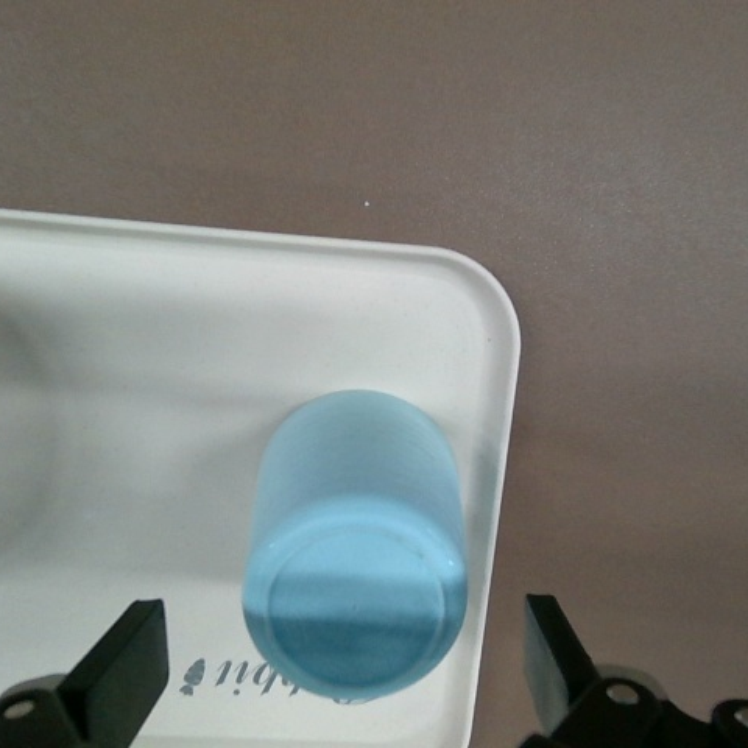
<question>In this image, would the light blue cup at (356,585) be right or left of the tray at (120,362)?</question>
<answer>Right.</answer>
<question>Moving the tray at (120,362) toward the light blue cup at (356,585): up or down, as seen in the picture?</question>
<answer>Down.</answer>
<question>Hey, can you tell me whether the tray at (120,362) is closer to the camera or farther from it than the light blue cup at (356,585)?</question>
<answer>Farther.</answer>
<question>If the fingers spread to 10 centimeters, is the light blue cup at (356,585) narrow enough for them? True or false?</question>
<answer>True.</answer>
